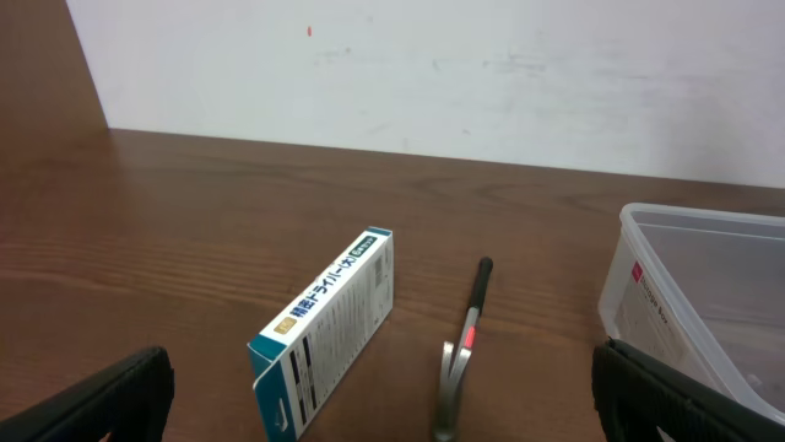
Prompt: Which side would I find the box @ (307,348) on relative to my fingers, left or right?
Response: Left

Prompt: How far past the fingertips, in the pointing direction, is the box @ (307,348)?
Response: Roughly 4.0 in

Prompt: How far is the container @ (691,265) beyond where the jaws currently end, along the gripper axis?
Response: Roughly 7.7 in

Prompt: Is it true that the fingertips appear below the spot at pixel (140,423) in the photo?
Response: No

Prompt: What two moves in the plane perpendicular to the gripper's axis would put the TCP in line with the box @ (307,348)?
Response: Left: 1.9 in; down: 3.6 in

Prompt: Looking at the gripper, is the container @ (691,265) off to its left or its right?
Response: Right

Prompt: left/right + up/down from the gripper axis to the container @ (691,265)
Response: Right: 9.2 in; down: 3.8 in

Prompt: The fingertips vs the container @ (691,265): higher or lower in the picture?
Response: Lower

